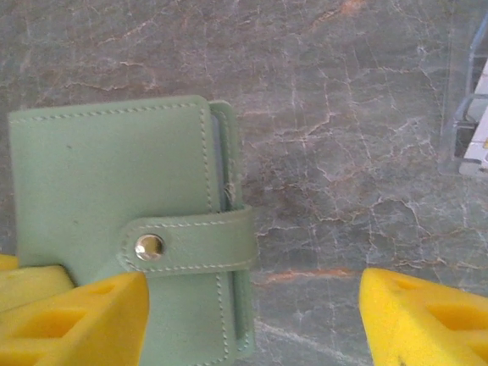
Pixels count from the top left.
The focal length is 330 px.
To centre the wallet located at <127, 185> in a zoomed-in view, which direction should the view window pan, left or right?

left

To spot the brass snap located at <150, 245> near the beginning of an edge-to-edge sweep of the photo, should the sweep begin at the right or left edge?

left

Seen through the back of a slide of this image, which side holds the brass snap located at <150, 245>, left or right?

right

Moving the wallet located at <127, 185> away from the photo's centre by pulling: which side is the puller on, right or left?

left

